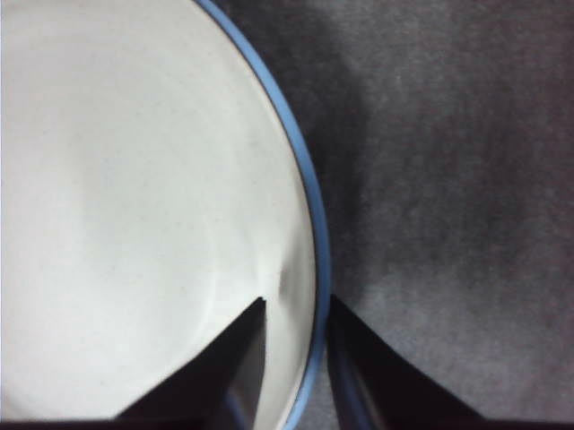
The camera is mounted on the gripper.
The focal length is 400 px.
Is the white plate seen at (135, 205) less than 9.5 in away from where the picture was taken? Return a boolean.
True

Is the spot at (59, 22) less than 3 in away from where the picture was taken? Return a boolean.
False

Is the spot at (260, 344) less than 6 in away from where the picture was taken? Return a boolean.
True

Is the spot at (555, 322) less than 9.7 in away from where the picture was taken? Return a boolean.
True

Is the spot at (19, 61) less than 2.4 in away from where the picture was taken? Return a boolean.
False

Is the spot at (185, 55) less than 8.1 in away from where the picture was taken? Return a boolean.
True

